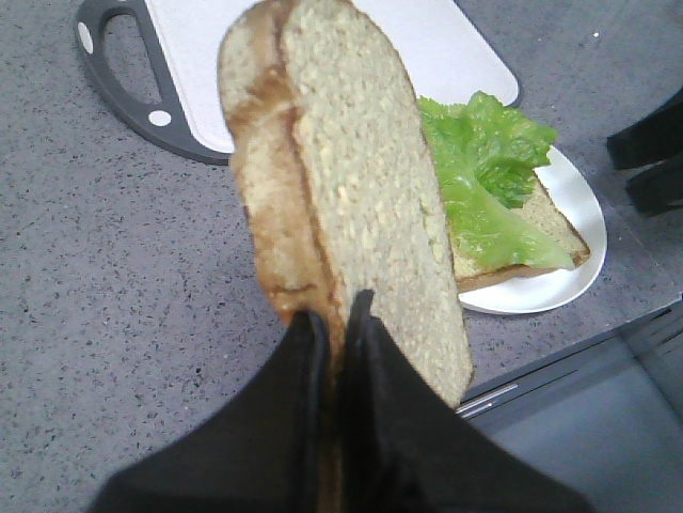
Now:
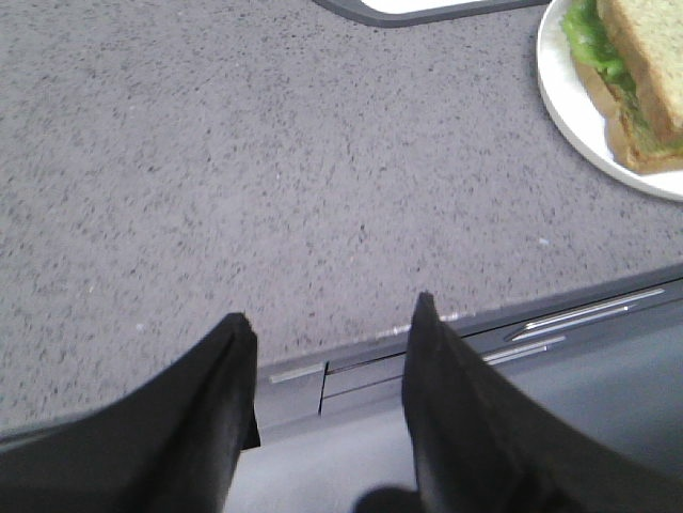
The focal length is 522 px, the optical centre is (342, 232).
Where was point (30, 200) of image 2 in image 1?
out of view
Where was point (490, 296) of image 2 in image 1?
hidden
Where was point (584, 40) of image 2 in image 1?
hidden
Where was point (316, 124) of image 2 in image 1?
[150, 263]
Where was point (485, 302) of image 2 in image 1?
hidden
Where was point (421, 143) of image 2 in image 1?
hidden
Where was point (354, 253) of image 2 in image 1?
[189, 402]
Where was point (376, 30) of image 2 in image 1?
[214, 168]
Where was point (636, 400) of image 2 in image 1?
hidden
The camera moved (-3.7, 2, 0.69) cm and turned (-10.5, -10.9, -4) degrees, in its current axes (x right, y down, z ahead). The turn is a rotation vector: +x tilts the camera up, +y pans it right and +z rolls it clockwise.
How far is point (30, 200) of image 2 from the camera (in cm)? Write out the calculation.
Match in image 1: out of view, so can't triangulate
Depth by eye ≈ 29.6 cm
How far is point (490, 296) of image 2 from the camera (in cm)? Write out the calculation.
Match in image 1: hidden, so can't triangulate
Depth by eye ≈ 28.8 cm
